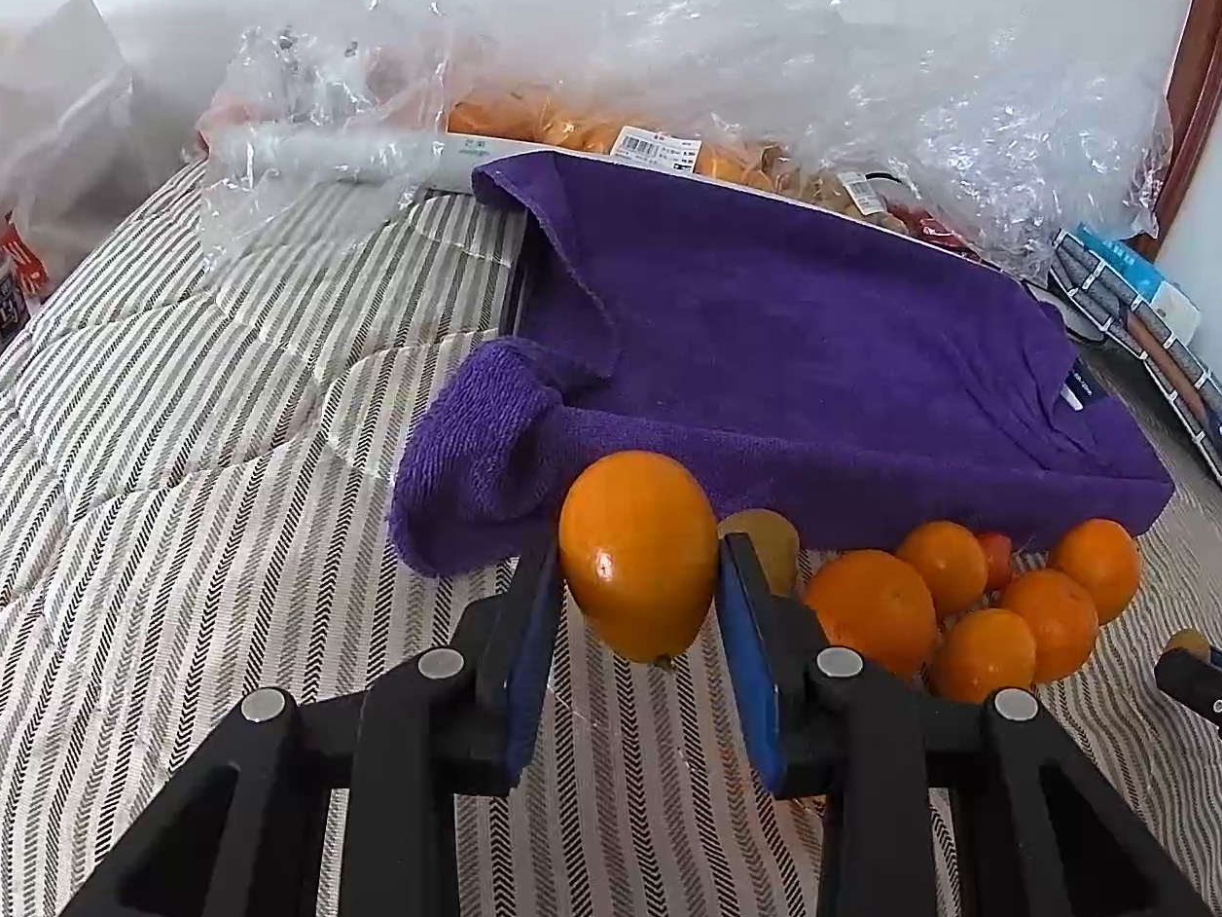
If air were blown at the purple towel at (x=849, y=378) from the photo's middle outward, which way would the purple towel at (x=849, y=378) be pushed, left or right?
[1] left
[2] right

2

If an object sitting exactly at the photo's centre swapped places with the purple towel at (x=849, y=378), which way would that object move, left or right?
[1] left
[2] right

2

